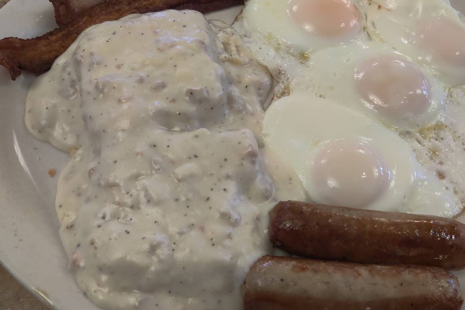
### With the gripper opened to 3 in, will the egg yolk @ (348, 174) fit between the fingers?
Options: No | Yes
Yes

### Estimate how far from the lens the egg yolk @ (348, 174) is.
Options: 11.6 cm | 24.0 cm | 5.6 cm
24.0 cm

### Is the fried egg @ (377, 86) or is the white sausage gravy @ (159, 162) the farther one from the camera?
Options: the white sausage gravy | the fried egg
the fried egg

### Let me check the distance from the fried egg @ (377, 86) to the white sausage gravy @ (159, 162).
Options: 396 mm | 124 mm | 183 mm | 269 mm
124 mm

